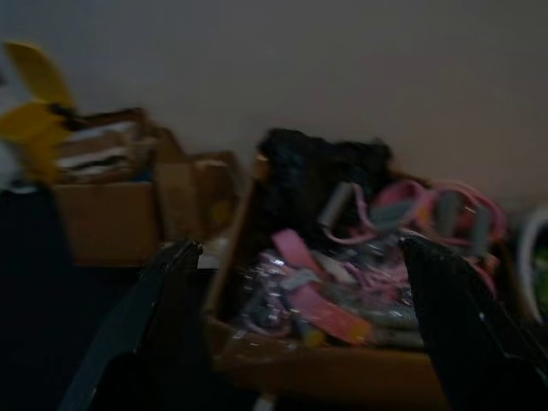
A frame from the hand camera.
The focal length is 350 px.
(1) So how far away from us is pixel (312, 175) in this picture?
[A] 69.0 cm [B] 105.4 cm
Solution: [A]
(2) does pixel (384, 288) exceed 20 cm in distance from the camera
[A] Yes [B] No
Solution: [A]
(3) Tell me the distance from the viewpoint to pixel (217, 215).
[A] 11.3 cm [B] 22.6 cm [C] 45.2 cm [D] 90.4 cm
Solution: [D]
